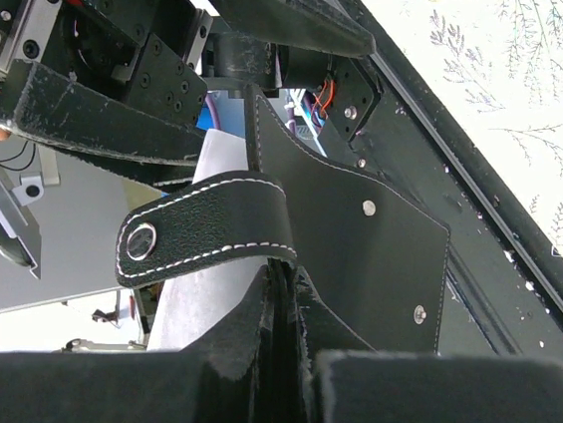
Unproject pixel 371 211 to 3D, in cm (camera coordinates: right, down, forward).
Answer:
(3.7, 0.0, 17.8)

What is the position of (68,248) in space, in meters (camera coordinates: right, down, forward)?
(-1.111, 0.195, 2.243)

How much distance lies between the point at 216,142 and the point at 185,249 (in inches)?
2.75

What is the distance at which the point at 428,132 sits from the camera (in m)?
0.39

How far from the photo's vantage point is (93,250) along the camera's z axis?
2276 millimetres

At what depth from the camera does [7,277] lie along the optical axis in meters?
2.12

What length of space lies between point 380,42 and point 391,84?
0.147 ft

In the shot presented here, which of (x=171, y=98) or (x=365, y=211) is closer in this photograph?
(x=365, y=211)

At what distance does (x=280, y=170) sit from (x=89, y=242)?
2372mm

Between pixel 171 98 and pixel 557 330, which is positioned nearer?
pixel 171 98

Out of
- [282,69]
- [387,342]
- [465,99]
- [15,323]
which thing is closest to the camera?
[387,342]

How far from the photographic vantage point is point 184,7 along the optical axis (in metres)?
0.20

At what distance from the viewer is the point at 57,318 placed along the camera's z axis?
3001mm

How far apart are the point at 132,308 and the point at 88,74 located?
90.69 inches

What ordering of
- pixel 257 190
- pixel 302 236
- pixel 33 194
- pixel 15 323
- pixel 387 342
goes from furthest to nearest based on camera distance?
pixel 15 323 → pixel 33 194 → pixel 387 342 → pixel 302 236 → pixel 257 190

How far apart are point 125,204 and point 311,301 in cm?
249.6

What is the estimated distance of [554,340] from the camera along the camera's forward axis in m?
0.31

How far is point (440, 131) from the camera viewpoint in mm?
375

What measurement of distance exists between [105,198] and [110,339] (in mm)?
1157

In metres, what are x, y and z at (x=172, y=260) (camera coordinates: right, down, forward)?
(-0.026, 0.012, 0.102)

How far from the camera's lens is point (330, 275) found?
160 mm

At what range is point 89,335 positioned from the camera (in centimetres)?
300.4

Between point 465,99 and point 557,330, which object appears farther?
point 465,99
